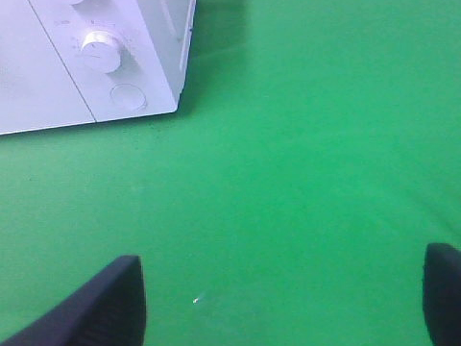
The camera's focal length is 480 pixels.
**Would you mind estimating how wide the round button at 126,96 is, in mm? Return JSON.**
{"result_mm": 35}

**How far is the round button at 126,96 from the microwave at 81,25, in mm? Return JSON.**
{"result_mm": 87}

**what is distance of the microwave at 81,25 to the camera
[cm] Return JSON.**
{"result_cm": 44.4}

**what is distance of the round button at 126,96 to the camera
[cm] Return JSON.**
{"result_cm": 50.6}

